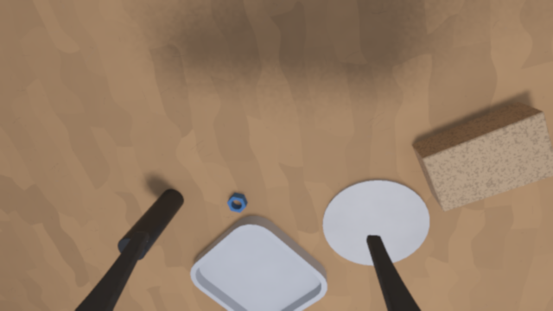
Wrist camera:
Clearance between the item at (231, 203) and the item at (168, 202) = 4.6 cm
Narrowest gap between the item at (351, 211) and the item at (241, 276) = 2.4 cm
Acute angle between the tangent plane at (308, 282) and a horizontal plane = 0°
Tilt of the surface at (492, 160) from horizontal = 0°
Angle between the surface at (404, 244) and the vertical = 90°
